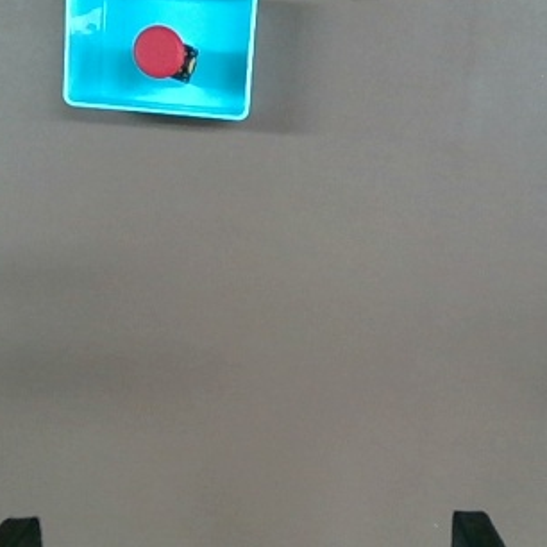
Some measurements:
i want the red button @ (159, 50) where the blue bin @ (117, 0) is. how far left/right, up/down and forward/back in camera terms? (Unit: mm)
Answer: left 50, up 65, forward 68
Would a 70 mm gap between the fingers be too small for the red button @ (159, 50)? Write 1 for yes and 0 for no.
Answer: 0
